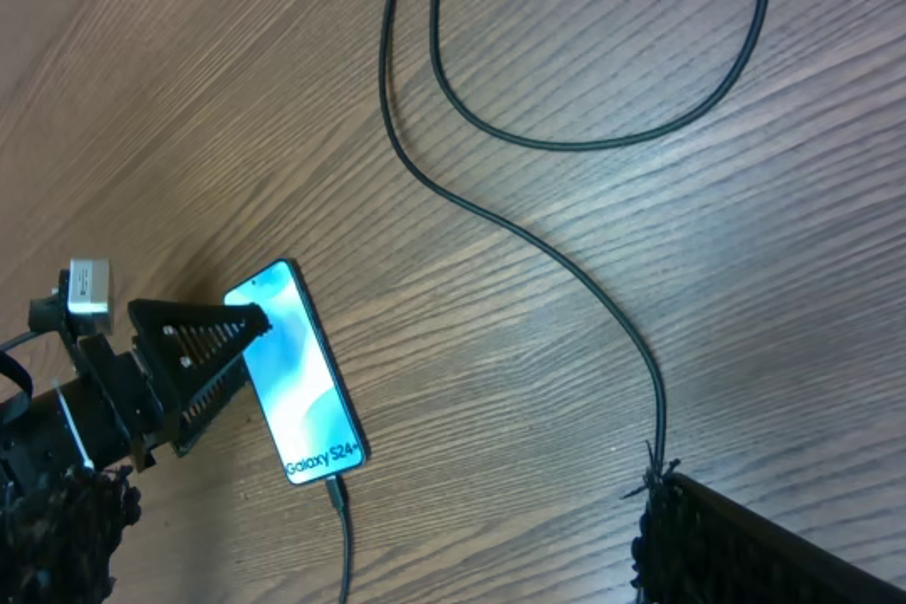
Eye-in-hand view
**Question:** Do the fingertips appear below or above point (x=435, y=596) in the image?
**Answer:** above

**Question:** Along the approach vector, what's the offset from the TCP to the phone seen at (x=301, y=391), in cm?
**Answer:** 26.4 cm

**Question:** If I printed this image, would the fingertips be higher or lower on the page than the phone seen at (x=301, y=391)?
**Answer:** lower

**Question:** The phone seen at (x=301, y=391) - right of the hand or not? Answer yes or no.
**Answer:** no

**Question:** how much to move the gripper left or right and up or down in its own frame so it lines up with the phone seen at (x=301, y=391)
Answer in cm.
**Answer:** left: 6.6 cm and down: 15.6 cm

